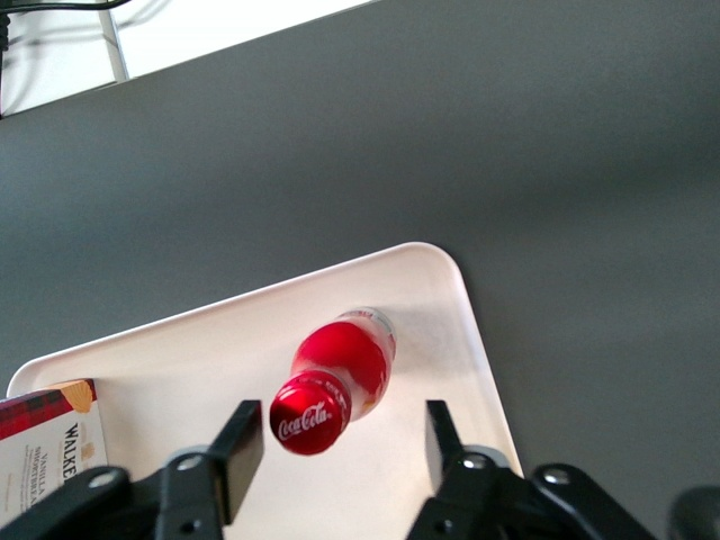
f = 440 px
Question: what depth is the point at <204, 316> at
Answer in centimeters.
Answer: Looks like 34.1 centimetres.

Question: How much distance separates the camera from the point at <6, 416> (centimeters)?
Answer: Roughly 26.6 centimetres.

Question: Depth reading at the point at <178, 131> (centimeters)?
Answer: It's roughly 34.6 centimetres from the lens.

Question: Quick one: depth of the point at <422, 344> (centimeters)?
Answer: 32.9 centimetres or so.

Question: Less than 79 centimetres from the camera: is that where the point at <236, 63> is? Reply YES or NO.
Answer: YES.

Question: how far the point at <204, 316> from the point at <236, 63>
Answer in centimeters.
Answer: Somewhere around 20.3 centimetres.

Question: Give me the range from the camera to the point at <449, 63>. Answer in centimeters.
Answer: Roughly 33.2 centimetres.

